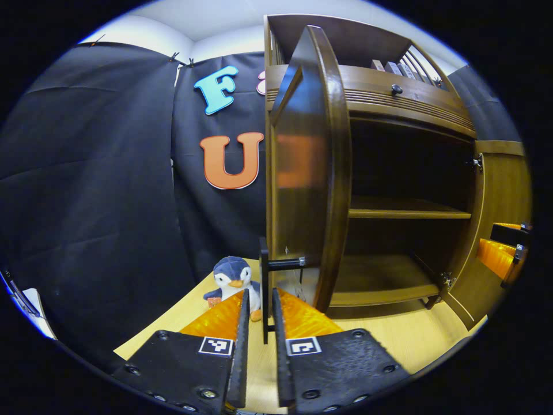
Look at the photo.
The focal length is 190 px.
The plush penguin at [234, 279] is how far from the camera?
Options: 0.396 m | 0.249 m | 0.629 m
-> 0.396 m
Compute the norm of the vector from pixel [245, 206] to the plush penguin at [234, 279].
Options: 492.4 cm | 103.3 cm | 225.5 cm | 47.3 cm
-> 47.3 cm
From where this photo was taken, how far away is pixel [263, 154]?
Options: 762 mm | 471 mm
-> 762 mm
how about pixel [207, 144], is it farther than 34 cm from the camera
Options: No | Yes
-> Yes
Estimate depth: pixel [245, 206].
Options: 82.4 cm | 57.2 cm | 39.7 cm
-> 82.4 cm
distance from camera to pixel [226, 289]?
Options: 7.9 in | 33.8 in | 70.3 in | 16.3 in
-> 16.3 in
